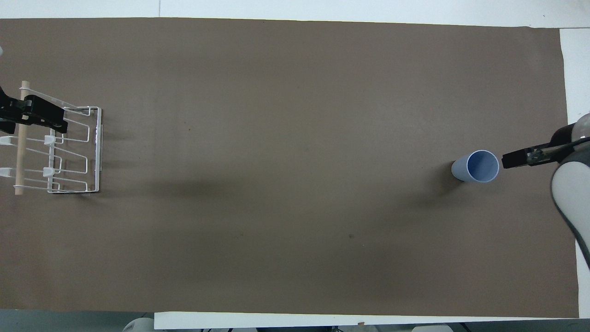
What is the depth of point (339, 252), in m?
0.84
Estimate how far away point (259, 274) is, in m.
0.82
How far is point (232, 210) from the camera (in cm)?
84.2
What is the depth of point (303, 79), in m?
0.88
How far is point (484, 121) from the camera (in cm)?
86.8
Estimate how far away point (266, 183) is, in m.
0.84
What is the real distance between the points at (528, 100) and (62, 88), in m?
1.30
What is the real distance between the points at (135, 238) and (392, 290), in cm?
69.1
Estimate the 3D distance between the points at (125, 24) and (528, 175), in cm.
119.1
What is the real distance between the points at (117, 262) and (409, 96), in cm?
90.2
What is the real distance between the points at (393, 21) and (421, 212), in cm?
53.7
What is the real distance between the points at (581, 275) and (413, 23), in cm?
81.2
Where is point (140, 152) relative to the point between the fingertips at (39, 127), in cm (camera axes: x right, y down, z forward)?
3.2, 3.0, 29.6
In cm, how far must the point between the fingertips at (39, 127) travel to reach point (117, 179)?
30.8
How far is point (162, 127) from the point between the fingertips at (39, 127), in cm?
31.3
